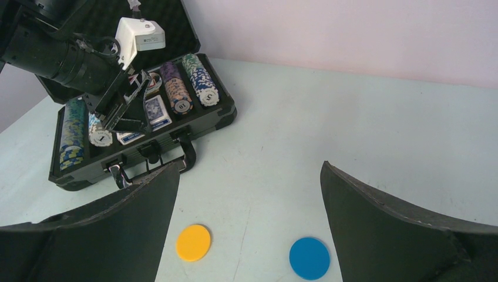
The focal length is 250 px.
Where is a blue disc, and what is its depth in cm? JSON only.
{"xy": [308, 255], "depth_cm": 32.1}
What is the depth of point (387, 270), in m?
0.078
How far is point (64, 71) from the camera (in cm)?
30.6
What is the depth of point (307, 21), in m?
0.495
